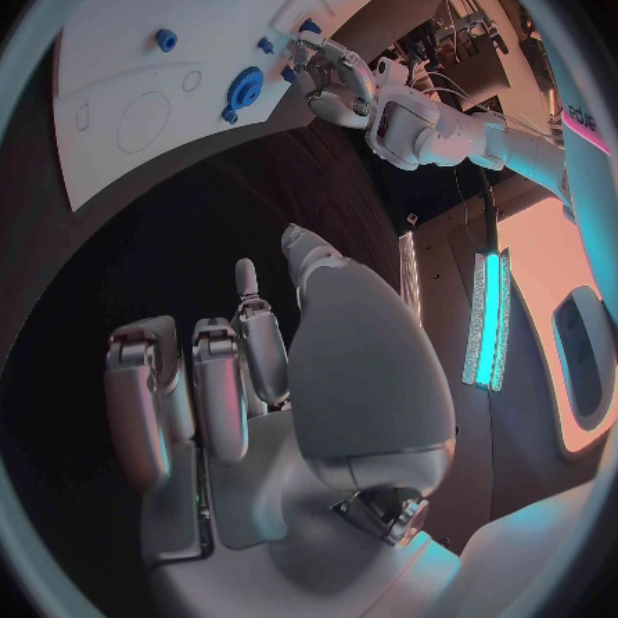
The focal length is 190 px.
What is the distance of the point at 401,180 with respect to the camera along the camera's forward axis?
2.320 m

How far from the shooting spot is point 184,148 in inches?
8.27

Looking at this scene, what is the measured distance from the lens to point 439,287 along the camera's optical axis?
1.834 metres

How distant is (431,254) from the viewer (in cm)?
215.6

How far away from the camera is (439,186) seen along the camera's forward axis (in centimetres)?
217.1

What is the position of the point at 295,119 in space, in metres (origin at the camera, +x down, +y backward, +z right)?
(-0.510, -0.504, -0.038)

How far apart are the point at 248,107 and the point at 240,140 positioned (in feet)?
0.392

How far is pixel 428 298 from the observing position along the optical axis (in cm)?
187.7

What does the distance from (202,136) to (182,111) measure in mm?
79

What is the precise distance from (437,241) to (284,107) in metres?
2.597

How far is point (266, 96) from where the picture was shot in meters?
0.255

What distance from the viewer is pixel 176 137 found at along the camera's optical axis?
0.167m

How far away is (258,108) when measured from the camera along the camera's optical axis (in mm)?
274

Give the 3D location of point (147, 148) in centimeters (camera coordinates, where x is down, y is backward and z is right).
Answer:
(-15.0, -13.6, -18.8)

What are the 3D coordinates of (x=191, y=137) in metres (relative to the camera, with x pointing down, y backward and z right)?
(-0.200, -0.194, -0.169)
